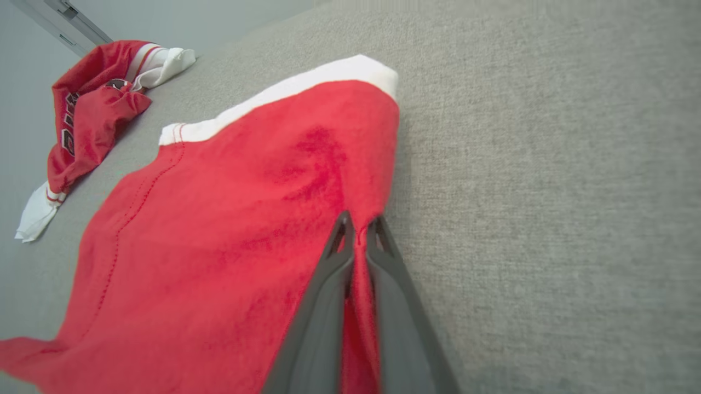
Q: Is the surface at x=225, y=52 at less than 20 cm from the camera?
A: No
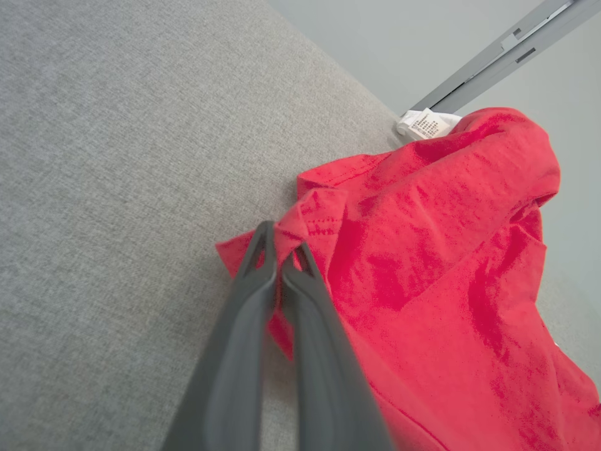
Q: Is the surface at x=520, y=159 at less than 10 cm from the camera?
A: No
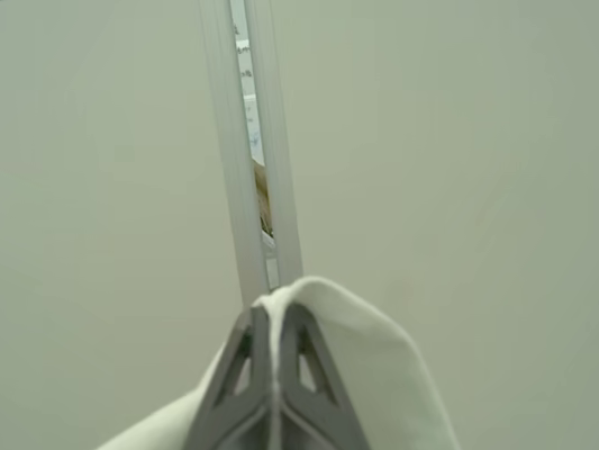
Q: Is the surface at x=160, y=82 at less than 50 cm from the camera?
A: No
